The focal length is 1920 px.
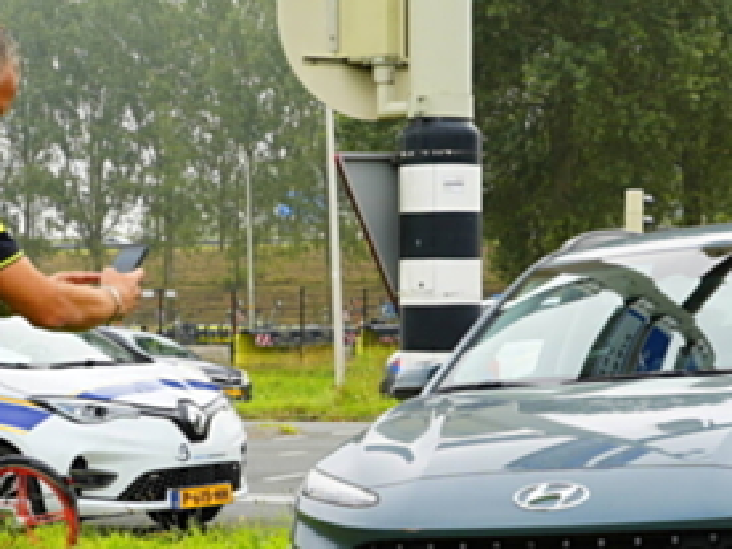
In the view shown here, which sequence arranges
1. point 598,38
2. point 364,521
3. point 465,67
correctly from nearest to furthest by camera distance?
point 364,521
point 465,67
point 598,38

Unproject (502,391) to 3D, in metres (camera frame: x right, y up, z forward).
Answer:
(0.43, -0.37, 5.99)

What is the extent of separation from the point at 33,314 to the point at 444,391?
2426mm

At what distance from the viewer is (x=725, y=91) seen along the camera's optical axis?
3382 centimetres

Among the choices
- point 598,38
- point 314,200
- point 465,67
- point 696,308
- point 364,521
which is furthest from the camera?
point 314,200

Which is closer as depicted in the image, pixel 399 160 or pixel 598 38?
pixel 399 160

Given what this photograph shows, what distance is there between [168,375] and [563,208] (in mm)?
24262

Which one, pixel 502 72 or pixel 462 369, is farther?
pixel 502 72

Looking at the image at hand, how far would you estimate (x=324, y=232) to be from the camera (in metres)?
75.3

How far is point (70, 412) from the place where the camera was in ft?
37.3

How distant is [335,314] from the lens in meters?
32.1

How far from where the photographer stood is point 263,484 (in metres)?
16.0

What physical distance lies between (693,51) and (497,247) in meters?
6.86

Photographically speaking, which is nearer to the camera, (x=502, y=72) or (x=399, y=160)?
(x=399, y=160)

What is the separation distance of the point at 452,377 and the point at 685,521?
1.82 meters

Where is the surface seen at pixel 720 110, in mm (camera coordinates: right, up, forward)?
(6355, 2942, 34647)

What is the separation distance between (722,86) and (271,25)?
4775 cm

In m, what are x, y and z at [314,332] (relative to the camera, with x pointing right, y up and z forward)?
(-1.22, -1.38, 45.24)

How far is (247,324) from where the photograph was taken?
179 ft

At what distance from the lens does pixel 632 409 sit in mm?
5317

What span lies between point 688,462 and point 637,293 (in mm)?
1653

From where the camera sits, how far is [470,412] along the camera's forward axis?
5.64 meters

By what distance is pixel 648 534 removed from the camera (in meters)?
4.57
